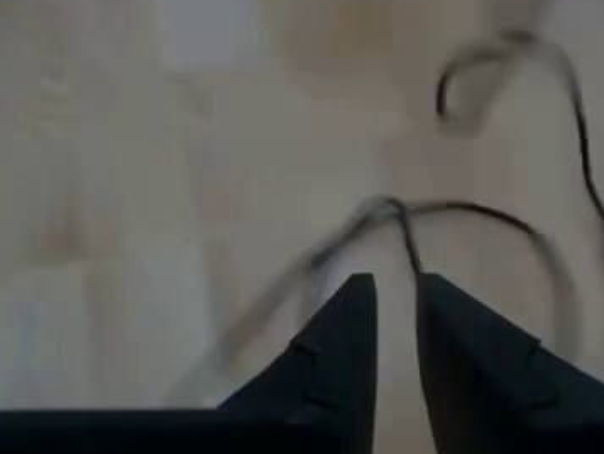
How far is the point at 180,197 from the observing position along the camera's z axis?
20.9 cm

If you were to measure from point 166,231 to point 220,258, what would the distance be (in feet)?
0.079

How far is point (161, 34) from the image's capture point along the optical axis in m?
0.236

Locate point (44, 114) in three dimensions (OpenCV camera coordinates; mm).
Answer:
(-106, -47, 234)

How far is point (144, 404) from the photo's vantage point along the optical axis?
0.612 ft

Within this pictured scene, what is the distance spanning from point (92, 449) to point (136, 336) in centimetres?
16.5

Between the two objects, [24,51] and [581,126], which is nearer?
[581,126]

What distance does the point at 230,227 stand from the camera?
0.658ft

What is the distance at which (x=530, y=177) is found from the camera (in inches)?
7.25

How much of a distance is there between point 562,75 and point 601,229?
2.37 inches

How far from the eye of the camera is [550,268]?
0.173 meters

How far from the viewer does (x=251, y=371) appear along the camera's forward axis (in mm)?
183

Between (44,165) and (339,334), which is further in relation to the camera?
(44,165)

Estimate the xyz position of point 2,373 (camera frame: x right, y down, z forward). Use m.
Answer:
(-0.103, 0.050, 0.200)

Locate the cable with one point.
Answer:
(586, 153)

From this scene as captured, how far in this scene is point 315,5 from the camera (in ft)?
0.740

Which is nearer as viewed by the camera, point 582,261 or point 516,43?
point 582,261

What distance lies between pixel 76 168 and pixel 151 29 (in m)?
0.068
